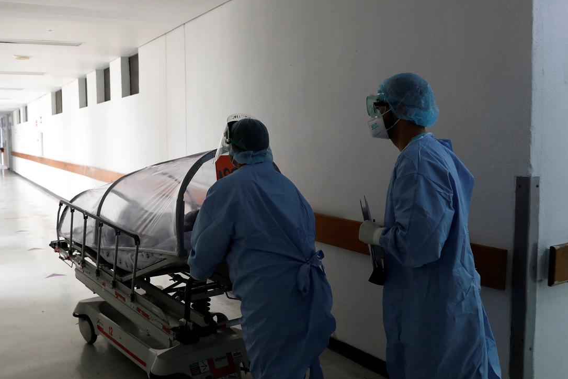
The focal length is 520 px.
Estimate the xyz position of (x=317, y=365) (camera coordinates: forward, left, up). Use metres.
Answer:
(2.27, -0.15, -0.78)

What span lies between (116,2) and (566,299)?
3968 mm

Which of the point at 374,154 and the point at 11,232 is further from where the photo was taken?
the point at 11,232

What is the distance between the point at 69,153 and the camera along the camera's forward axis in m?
10.6

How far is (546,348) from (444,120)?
1147mm

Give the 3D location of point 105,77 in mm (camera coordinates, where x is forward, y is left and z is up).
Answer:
(8560, 2961, 1858)

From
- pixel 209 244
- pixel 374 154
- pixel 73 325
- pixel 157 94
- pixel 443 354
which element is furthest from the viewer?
pixel 157 94

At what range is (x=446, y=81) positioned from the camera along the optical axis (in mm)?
2539

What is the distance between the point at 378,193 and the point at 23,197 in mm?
10987

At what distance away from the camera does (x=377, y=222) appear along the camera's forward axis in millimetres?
2988

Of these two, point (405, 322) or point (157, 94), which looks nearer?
point (405, 322)

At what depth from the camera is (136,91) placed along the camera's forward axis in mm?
7244

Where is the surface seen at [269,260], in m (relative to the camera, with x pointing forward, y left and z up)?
(2.11, 0.06, -0.29)

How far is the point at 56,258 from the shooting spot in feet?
19.3

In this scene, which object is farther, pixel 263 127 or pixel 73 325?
pixel 73 325

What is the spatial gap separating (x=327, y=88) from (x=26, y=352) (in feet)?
8.60

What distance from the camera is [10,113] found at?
20.7 meters

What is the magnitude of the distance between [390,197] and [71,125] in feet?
31.8

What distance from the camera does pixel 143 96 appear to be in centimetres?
646

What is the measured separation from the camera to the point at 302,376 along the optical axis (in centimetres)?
211

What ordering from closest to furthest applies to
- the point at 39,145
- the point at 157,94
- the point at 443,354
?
1. the point at 443,354
2. the point at 157,94
3. the point at 39,145

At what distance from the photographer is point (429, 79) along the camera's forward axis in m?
2.64

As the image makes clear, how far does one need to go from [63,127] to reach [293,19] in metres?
9.06
